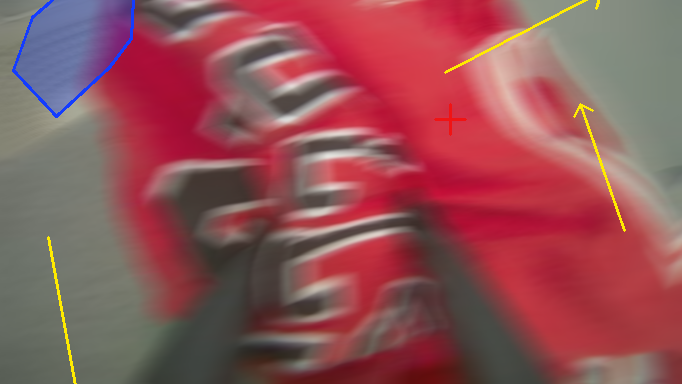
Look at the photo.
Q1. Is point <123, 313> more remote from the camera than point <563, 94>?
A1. No

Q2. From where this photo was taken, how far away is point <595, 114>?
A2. About 180 millimeters

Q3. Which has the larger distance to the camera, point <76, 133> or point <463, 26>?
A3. Point <463, 26>

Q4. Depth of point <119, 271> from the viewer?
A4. About 83 millimeters

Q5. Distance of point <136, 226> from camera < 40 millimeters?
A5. No

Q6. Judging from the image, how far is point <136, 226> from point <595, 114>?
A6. About 278 millimeters

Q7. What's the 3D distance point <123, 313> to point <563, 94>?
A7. About 230 millimeters

